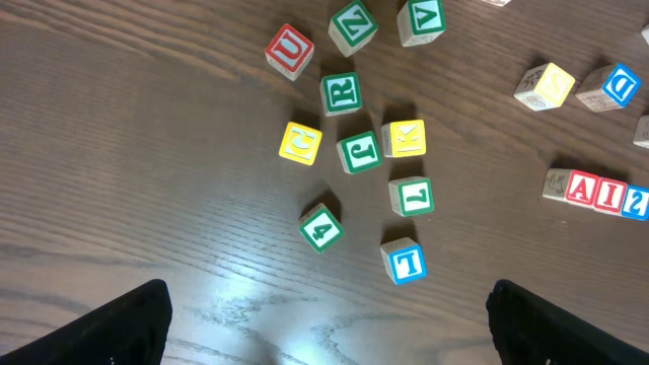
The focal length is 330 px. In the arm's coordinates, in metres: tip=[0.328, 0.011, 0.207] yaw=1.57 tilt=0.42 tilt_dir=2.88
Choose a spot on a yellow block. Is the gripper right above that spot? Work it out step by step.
Yellow block: at (302, 137)
Where the gripper would land: (299, 207)
Offset right in the image: about 0.001 m
Offset up in the image: about 0.063 m
Image right, in the arm's axes = (cos(yaw), sin(yaw)) = (cos(1.57), sin(1.57)) = (0.001, 1.000)
Image up, in the arm's axes = (-sin(yaw), cos(yaw)) = (-1.000, 0.001)
Move = offset right * image right + offset up * image up = 0.001 * (0.001, 1.000) + 0.063 * (-1.000, 0.001) = (-0.063, 0.001) m
New position = tip + move = (0.328, 0.011) + (-0.063, 0.001) = (0.265, 0.012) m
Distance to move = sqrt((-0.063)^2 + 0.001^2) = 0.063 m
Lined up (within 0.02 m)? 0.063 >= 0.02, so no
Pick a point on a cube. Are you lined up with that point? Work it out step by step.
Cube: at (404, 262)
Where the gripper would land: (299, 207)
Offset right in the image: about 0.092 m
Offset up in the image: about -0.045 m
Image right, in the arm's axes = (cos(yaw), sin(yaw)) = (cos(1.57), sin(1.57)) = (0.001, 1.000)
Image up, in the arm's axes = (-sin(yaw), cos(yaw)) = (-1.000, 0.001)
Move = offset right * image right + offset up * image up = 0.092 * (0.001, 1.000) + (-0.045) * (-1.000, 0.001) = (0.045, 0.092) m
New position = tip + move = (0.328, 0.011) + (0.045, 0.092) = (0.373, 0.103) m
Distance to move = sqrt(0.045^2 + 0.092^2) = 0.102 m
Lined up (within 0.02 m)? 0.102 >= 0.02, so no
